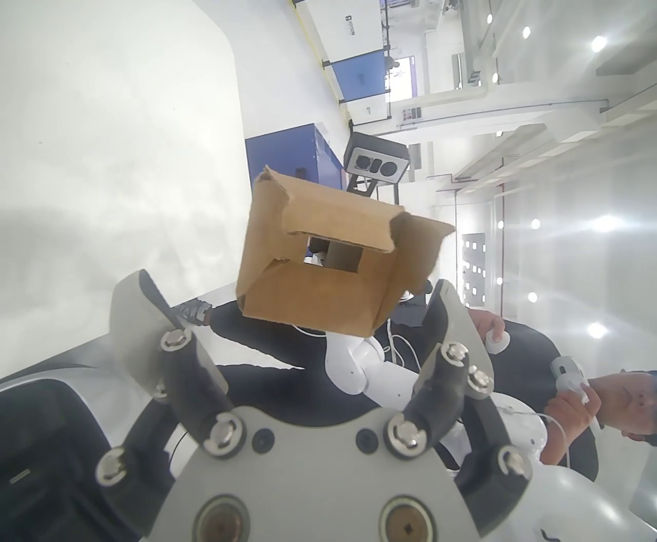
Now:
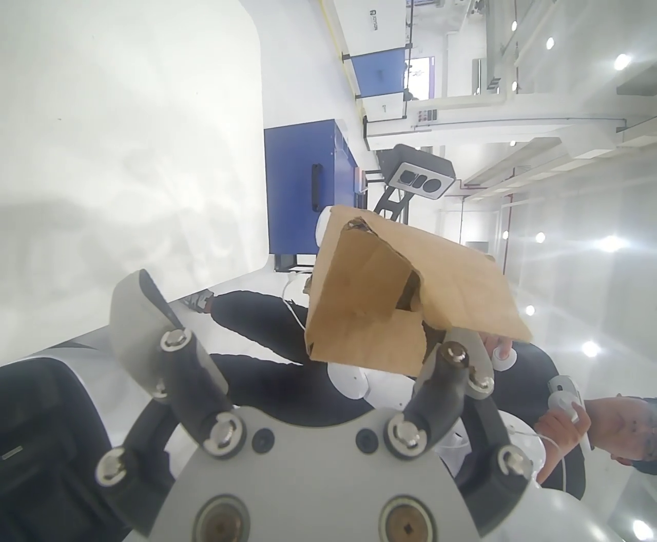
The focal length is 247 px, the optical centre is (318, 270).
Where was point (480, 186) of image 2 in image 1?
[471, 178]
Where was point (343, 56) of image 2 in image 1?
[323, 63]
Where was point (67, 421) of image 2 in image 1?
[73, 438]
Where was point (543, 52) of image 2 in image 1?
[521, 41]
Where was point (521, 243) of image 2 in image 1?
[516, 230]
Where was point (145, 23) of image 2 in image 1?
[119, 45]
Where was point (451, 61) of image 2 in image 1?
[431, 59]
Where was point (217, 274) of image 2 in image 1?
[207, 281]
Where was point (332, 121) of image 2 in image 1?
[312, 125]
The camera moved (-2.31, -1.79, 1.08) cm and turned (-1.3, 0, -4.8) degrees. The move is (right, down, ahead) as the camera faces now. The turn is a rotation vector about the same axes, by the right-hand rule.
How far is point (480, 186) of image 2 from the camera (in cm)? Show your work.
Match in image 1: (471, 178)
Lens distortion: small
Corrected for the turn = (471, 178) rotated by (1.3, 0, 4.8) degrees = (480, 185)
Parallax in y = 185 - 186 = -1 px, too small to triangulate
Estimated depth ≈ 689.8 cm
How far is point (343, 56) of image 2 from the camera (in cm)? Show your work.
Match in image 1: (323, 63)
Lens distortion: too large to triangulate
Estimated depth ≈ 385.3 cm
